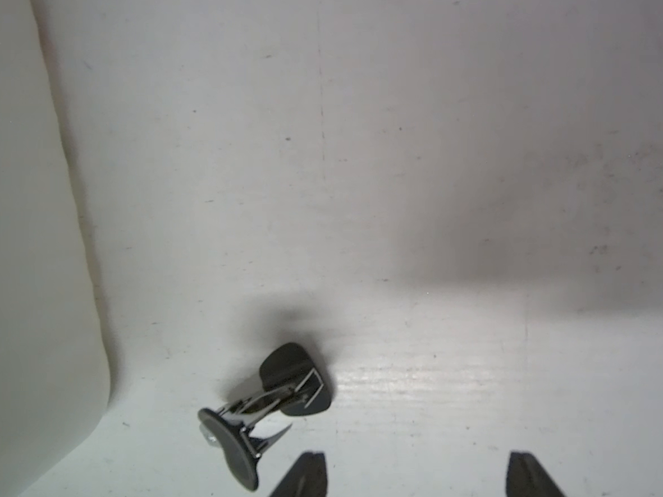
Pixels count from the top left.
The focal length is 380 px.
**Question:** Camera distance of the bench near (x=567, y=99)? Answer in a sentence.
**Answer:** The bench near (x=567, y=99) has a depth from the camera of 10cm.

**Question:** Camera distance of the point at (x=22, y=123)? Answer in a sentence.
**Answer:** The point at (x=22, y=123) has a depth from the camera of 15cm.

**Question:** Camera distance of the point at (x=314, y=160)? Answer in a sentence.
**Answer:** The point at (x=314, y=160) has a depth from the camera of 14cm.

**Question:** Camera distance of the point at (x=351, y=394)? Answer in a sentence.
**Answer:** The point at (x=351, y=394) has a depth from the camera of 15cm.

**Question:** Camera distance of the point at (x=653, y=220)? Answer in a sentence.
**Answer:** The point at (x=653, y=220) has a depth from the camera of 10cm.

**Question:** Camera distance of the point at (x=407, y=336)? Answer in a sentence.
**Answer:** The point at (x=407, y=336) has a depth from the camera of 14cm.

